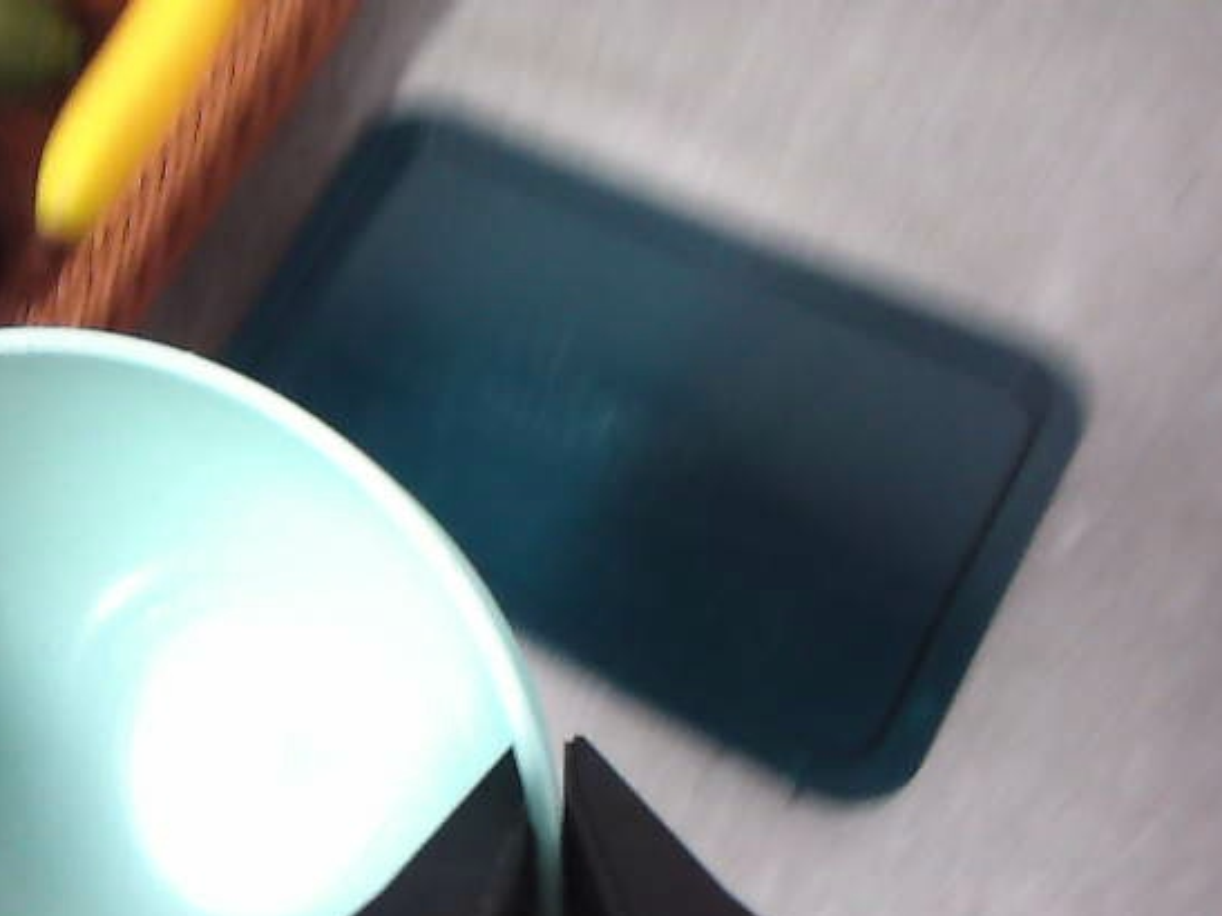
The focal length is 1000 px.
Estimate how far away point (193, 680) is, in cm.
15.8
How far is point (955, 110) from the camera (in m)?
0.346
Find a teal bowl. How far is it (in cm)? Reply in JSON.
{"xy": [161, 675], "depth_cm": 15.8}
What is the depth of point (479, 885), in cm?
8.6
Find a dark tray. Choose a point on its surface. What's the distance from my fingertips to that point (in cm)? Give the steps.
Where the fingertips would meet: pixel (553, 775), depth ≈ 12.3 cm
Dark tray: pixel (733, 474), depth ≈ 32.5 cm
Ahead = object depth - fingertip depth = 32.5 - 12.3 = 20.2 cm
Right of the fingertips ≈ 6.0 cm
Down from the fingertips ≈ -4.9 cm
Straight-line distance = √(ahead² + right² + down²) = √(20.2² + 6.0² + (-4.9)²) = 21.6 cm
